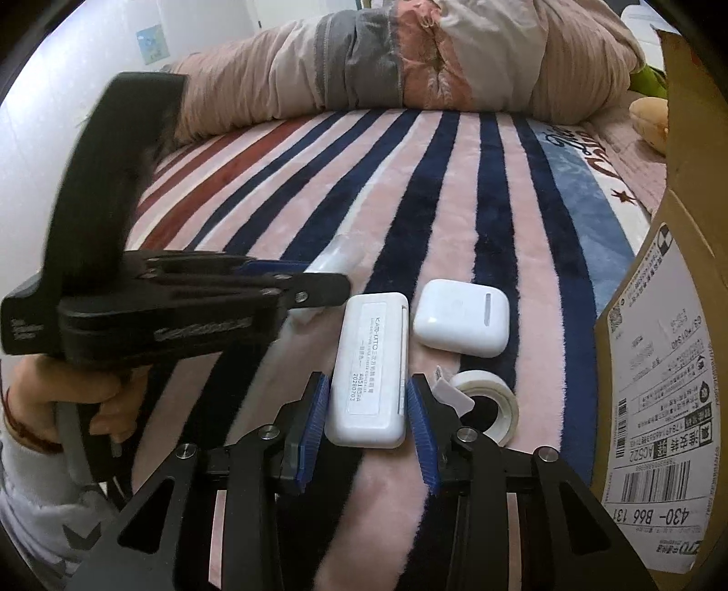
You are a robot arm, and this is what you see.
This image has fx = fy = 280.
Estimate depth: the flat white plastic case at x=371, y=373.
=> 124mm.
How far away from the viewer does the surface at x=350, y=312 sit?
=> 150mm.
Looking from the camera, how much further away is the surface at x=423, y=376 than the surface at x=315, y=429?
=> 26mm.
